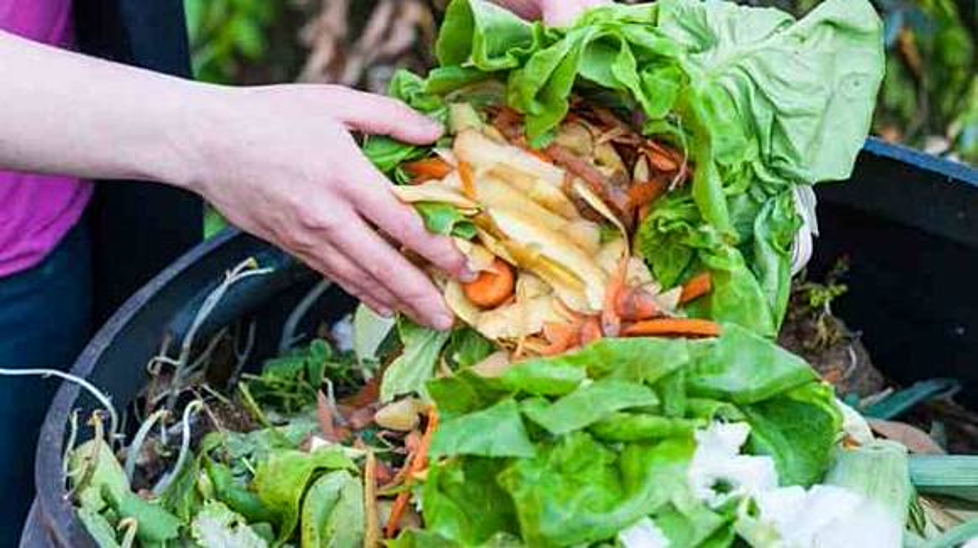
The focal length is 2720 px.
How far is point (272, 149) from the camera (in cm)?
143.5
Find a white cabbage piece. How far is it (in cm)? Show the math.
Pixel: (727, 466)
Opposite edges: (697, 444), (769, 489)
Span in pixels = √((769 - 697)² + (489 - 444)²) = 85 px
Actual span ≈ 4.4 cm
Depth = focal length × actual span / span in pixels = 2720 × 4.4 / 85 = 140.8 cm
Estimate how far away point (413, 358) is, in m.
1.541
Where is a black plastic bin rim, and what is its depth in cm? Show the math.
Pixel: (108, 334)
Opposite edges: (41, 435), (965, 166)
Span in pixels = √((965 - 41)² + (435 - 166)²) = 962 px
Actual span ≈ 53.6 cm
Depth = focal length × actual span / span in pixels = 2720 × 53.6 / 962 = 151.6 cm
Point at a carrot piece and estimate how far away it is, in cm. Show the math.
Pixel: (412, 471)
Opposite edges: (388, 537), (437, 412)
Span in pixels = √((437 - 388)² + (537 - 412)²) = 134 px
Actual span ≈ 7.3 cm
Depth = focal length × actual span / span in pixels = 2720 × 7.3 / 134 = 148.2 cm
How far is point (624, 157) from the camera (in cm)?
151.7
